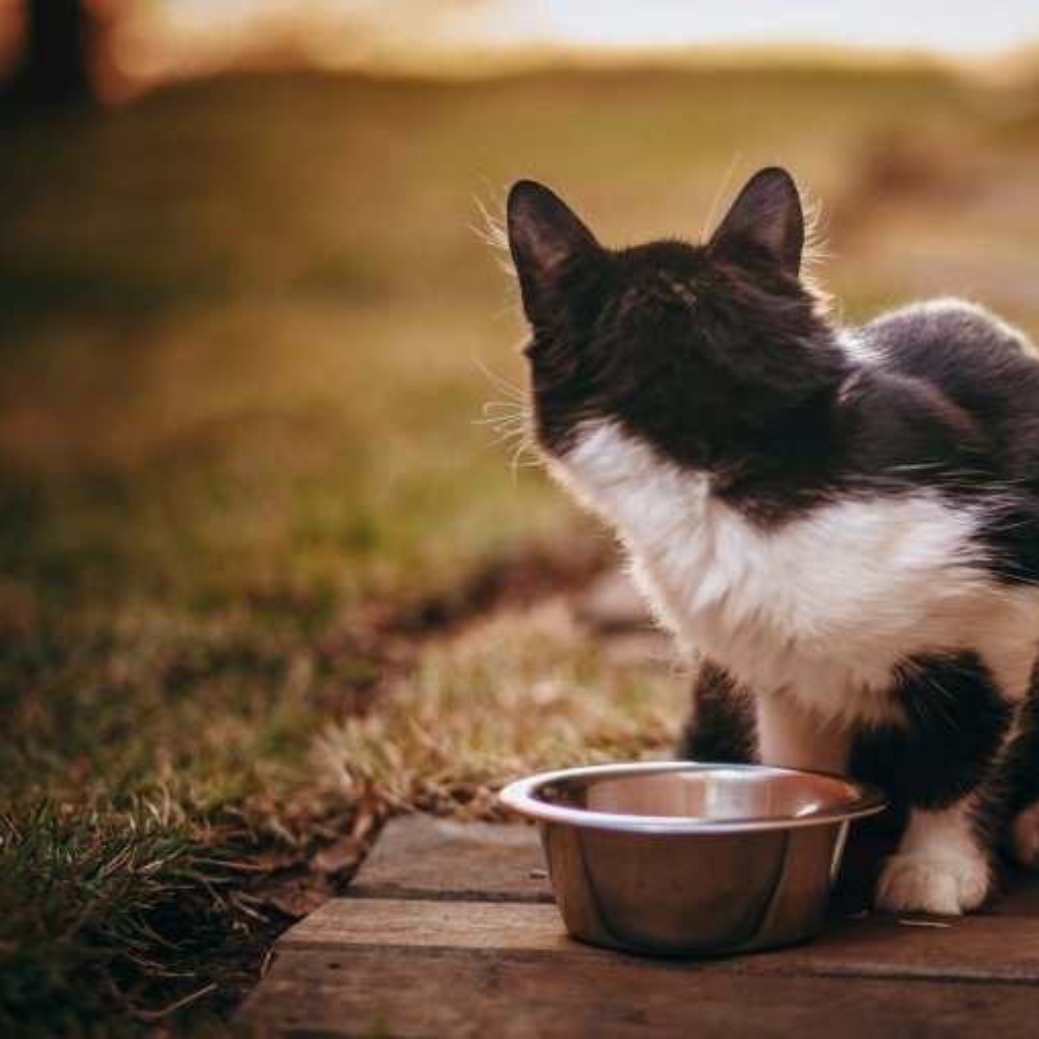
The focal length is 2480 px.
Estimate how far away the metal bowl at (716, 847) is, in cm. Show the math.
Opposite edges: (501, 804), (885, 804)
Physical size ≈ 15.8 cm
Size in pixels = 885 − 501 = 384 px
Depth = focal length × physical size / size in pixels = 2480 × 15.8 / 384 = 102.0 cm
